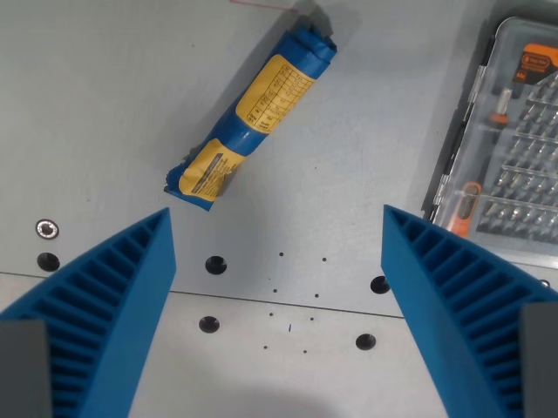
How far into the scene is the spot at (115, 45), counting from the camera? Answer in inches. Somewhere near 14 inches.
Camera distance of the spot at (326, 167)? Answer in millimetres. The camera is 406 millimetres from the spot at (326, 167).
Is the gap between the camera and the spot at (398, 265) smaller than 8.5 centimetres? no
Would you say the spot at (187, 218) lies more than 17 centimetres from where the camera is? yes
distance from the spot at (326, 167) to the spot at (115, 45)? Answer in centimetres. roughly 17 centimetres
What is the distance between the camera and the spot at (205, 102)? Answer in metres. Somewhere near 0.38 metres.
